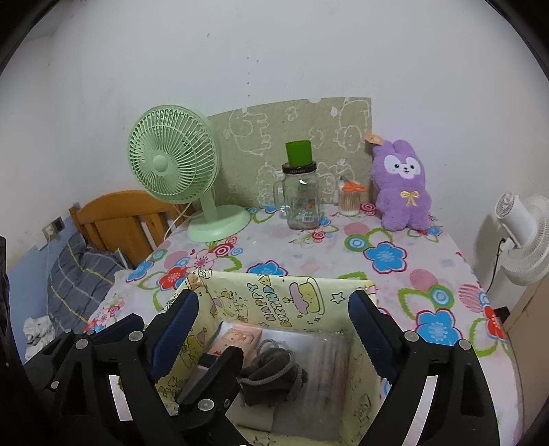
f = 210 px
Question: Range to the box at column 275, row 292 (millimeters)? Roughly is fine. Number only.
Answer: 208

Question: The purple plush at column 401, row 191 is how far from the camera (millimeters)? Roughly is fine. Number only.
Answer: 376

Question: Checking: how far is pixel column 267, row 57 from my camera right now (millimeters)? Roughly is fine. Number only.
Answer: 385

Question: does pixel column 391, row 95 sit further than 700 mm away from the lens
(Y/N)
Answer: N.

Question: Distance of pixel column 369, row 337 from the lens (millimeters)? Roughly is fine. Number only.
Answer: 83

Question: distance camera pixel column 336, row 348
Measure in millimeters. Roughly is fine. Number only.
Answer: 195

